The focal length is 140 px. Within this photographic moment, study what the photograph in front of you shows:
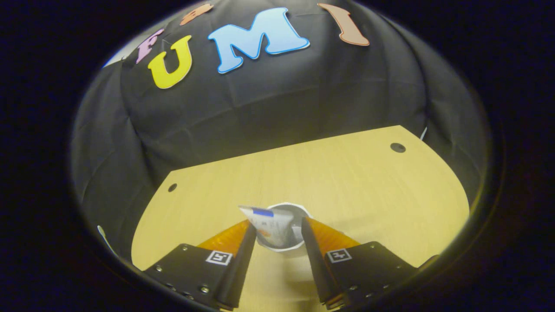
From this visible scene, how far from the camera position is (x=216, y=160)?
2.025 feet

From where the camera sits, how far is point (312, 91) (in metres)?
0.416

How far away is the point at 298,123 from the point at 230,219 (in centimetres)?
41.0

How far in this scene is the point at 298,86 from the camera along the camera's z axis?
40.7 cm

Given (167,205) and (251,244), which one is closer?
(251,244)

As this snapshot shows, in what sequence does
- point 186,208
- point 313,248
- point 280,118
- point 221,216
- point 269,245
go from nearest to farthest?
point 313,248 → point 269,245 → point 221,216 → point 186,208 → point 280,118

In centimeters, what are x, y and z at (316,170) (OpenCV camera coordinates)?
(9.7, 3.0, 34.2)

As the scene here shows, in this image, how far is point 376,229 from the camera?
0.532 ft

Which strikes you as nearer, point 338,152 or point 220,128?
point 338,152

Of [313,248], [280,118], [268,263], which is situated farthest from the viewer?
[280,118]

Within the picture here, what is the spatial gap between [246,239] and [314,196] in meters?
0.207

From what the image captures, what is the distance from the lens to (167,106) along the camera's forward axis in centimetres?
47.2

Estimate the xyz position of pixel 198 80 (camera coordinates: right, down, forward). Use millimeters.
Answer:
(-321, -362, 408)

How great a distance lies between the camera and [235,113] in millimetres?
482

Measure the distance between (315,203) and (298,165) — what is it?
14.7 cm

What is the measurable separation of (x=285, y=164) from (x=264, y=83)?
0.320 m

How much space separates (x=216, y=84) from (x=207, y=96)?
0.219 ft

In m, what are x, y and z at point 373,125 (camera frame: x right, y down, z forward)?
(0.410, -0.165, 0.476)

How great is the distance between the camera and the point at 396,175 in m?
0.235

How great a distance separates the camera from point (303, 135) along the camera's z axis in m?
0.514

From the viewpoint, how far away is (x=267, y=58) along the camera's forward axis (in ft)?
1.151

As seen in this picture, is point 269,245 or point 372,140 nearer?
point 269,245

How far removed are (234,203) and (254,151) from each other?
296 millimetres
